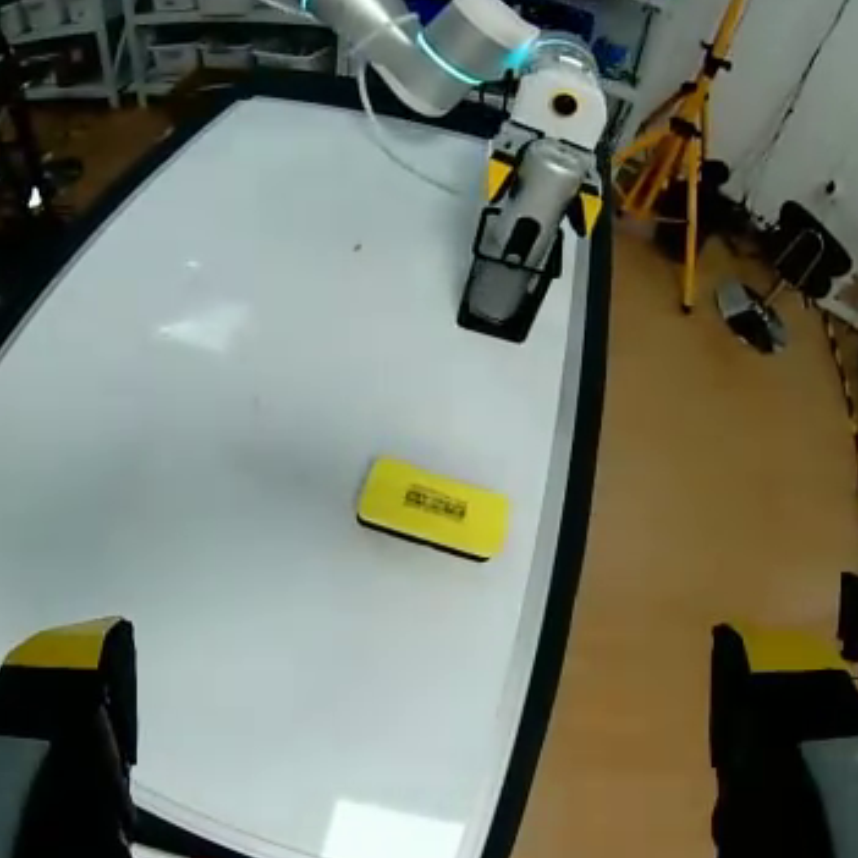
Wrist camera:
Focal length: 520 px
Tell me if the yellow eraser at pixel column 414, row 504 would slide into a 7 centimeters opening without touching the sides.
yep

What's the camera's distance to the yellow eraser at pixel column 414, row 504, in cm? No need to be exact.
38 centimeters

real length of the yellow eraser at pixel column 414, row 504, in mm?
111 millimeters

